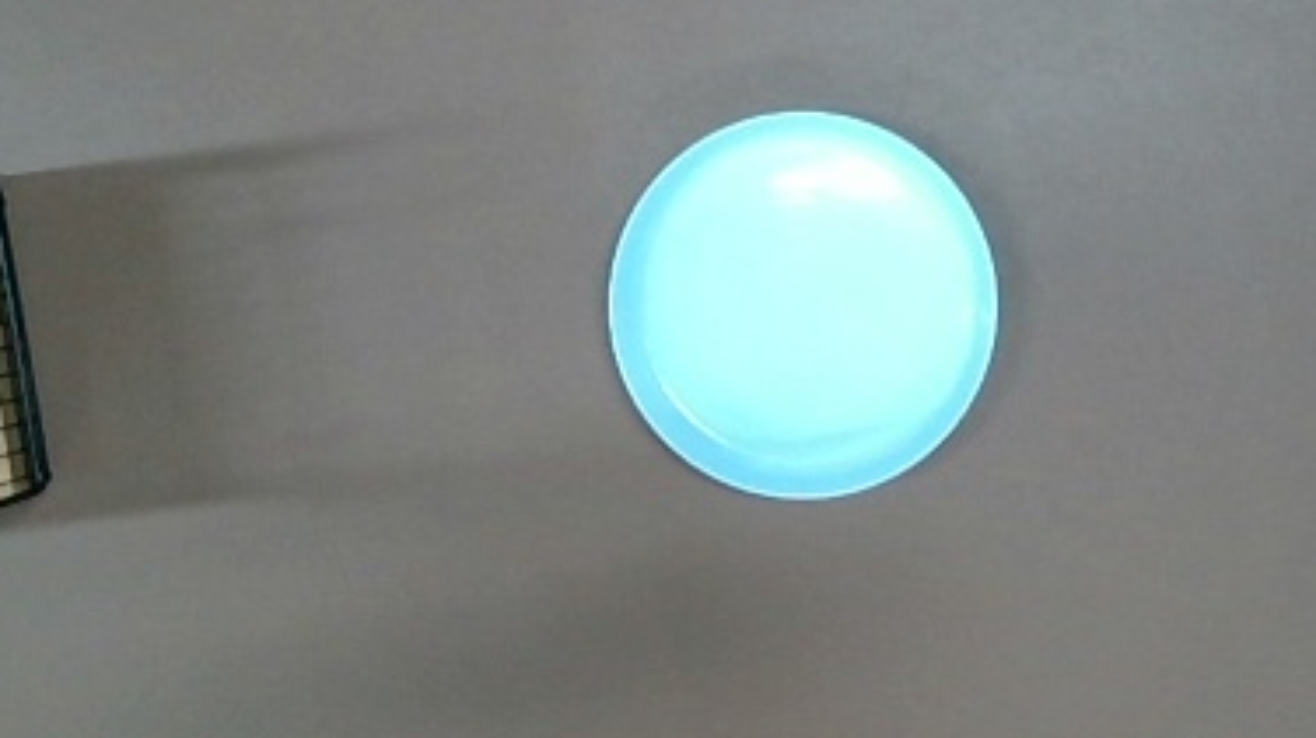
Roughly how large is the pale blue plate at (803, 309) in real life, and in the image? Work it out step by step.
Actual size ≈ 18.9 cm
Edges: (607, 306), (999, 306)
Size in the image = 999 - 607 = 392 px
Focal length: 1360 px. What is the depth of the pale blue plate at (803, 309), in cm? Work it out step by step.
Distance = focal length × actual size / size in the image = 1360 × 18.9 / 392 = 65.6 cm
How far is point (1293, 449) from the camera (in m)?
0.665
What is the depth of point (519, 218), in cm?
66.5
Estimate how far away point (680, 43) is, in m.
0.659
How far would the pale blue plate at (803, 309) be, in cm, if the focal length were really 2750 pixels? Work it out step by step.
Distance = focal length × actual size / size in the image = 2750 × 18.9 / 392 = 132.6 cm
